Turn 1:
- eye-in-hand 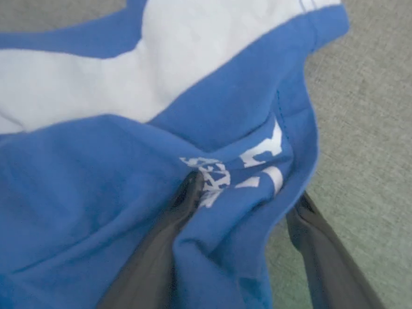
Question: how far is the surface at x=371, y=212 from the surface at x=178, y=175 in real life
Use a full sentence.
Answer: The 3D distance between the surface at x=178, y=175 and the surface at x=371, y=212 comes to 0.082 metres.

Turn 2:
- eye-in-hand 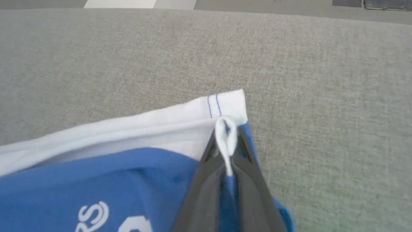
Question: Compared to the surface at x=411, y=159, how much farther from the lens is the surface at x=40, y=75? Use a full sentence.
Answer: Seen from the camera, the surface at x=40, y=75 lies further off than the surface at x=411, y=159 by about 0.080 metres.

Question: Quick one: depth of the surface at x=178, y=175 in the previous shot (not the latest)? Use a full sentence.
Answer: As far as I can tell, the surface at x=178, y=175 in the previous shot (not the latest) is 0.099 metres from the camera.

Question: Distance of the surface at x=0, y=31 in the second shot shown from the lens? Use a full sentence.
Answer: The z-distance from the camera to the surface at x=0, y=31 in the second shot shown is 0.213 metres.

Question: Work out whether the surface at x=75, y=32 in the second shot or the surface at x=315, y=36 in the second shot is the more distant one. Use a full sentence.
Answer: Checking the surface at x=75, y=32 in the second shot against the surface at x=315, y=36 in the second shot, the farther from the camera turns out to be the surface at x=75, y=32 in the second shot.

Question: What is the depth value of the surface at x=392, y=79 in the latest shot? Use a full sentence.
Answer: The estimated depth of the surface at x=392, y=79 in the latest shot from the camera is 0.095 metres.

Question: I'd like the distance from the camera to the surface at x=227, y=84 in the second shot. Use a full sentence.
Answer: Relative to the camera, the surface at x=227, y=84 in the second shot sits at a depth of 0.116 metres.

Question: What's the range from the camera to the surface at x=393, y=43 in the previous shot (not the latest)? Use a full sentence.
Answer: The surface at x=393, y=43 in the previous shot (not the latest) has a depth from the camera of 0.096 metres.

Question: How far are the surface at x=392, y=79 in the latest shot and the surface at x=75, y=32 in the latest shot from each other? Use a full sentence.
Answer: Going straight from the surface at x=392, y=79 in the latest shot to the surface at x=75, y=32 in the latest shot covers 0.227 metres.

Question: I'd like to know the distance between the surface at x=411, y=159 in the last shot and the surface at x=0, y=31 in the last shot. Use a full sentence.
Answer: A string stretched from the surface at x=411, y=159 in the last shot to the surface at x=0, y=31 in the last shot would measure 0.347 metres.

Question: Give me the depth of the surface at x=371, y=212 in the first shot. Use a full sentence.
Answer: The z-distance from the camera to the surface at x=371, y=212 in the first shot is 0.088 metres.

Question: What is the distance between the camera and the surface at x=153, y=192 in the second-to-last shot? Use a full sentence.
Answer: The surface at x=153, y=192 in the second-to-last shot appears at a camera distance of 0.098 metres.

